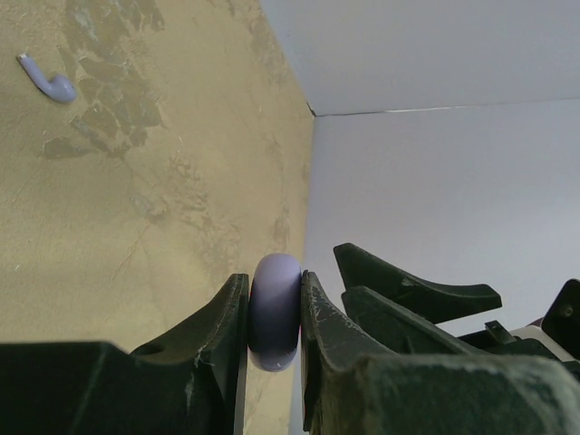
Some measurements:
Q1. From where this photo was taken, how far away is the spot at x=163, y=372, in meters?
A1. 0.046

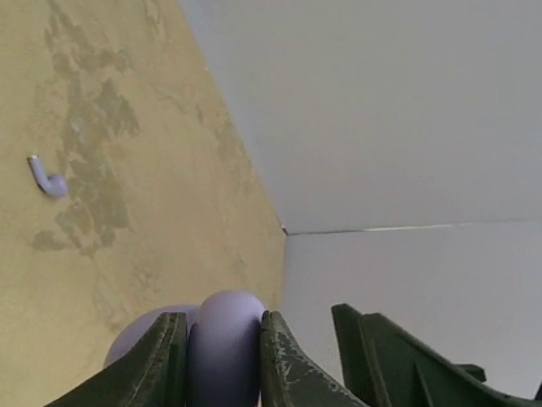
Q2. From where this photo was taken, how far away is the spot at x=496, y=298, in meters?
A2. 0.834

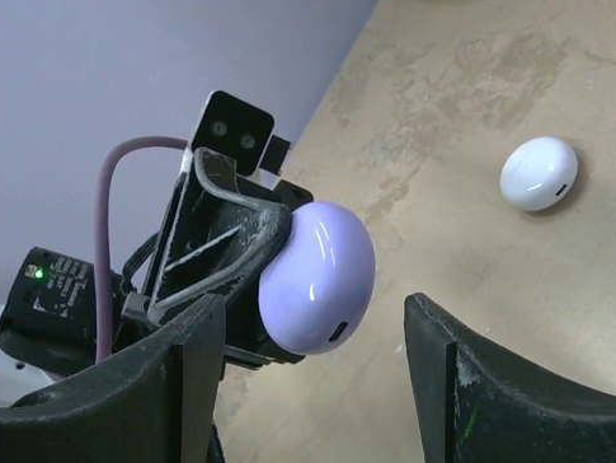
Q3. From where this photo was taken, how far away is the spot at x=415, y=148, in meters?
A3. 0.466

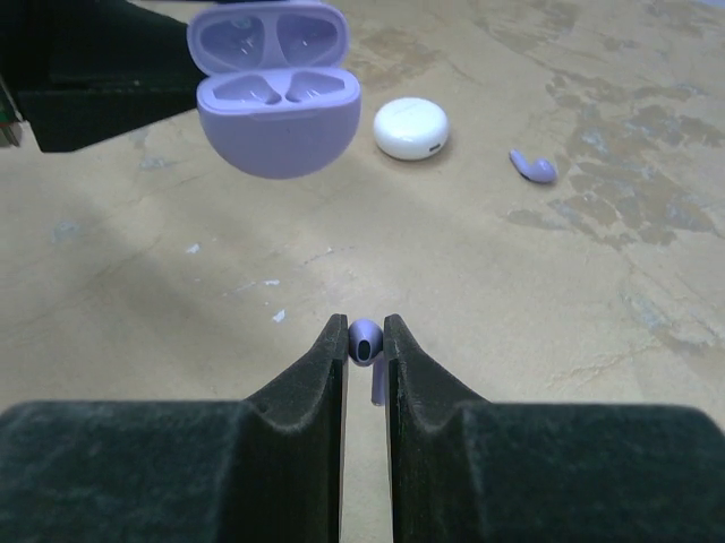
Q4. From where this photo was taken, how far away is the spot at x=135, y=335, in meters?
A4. 0.225

